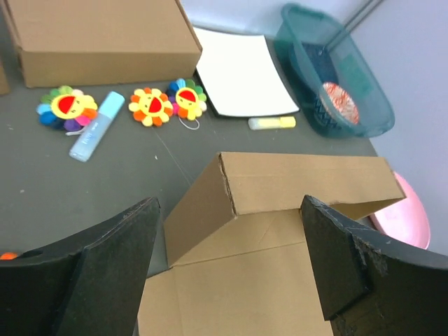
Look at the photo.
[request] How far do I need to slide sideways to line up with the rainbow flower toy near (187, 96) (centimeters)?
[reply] 7 left
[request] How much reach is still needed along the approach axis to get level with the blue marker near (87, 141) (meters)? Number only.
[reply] 0.17
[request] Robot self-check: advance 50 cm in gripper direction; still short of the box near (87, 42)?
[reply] no
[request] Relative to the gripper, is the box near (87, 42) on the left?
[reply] yes
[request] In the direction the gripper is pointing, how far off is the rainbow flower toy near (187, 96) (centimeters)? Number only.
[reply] 31
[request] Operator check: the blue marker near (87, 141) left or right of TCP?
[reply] left
